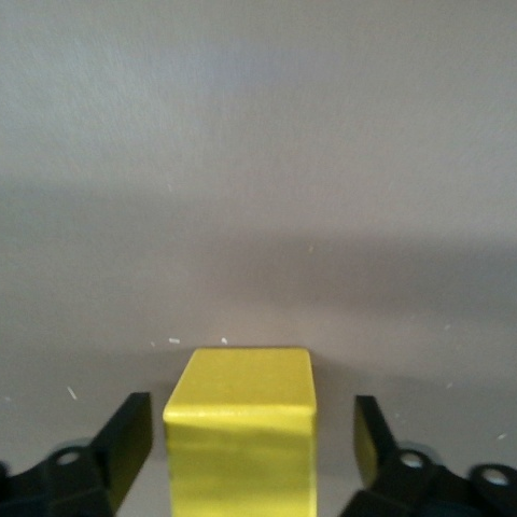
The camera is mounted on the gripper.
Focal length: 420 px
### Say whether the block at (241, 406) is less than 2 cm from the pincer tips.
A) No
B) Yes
A

